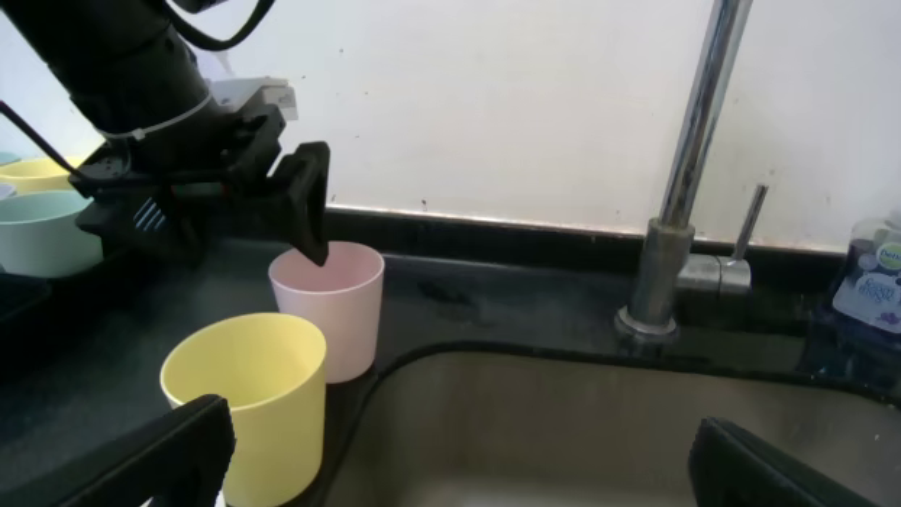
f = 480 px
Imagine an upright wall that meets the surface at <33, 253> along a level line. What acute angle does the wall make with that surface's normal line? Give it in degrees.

84°

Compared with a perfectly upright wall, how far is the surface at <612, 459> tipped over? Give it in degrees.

32°

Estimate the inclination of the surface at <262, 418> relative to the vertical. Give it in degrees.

1°

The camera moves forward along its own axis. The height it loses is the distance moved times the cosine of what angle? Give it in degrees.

63°

